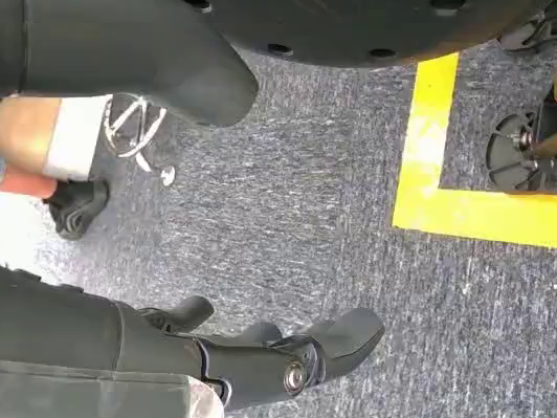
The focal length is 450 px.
From the viewpoint of this photo, point (x=366, y=250) is 64.5cm away.
Taking depth into account, point (x=376, y=364) and point (x=422, y=85) are 38.2cm apart.
The depth of point (x=262, y=315) is 75.2cm.
By my estimate, point (x=422, y=85) is 62.9cm from the camera.
The distance from the camera to point (x=459, y=279) is 55.5cm.
The distance from the camera to point (x=463, y=365) is 53.4cm.
The range from the camera to point (x=376, y=364) is 60.5cm.
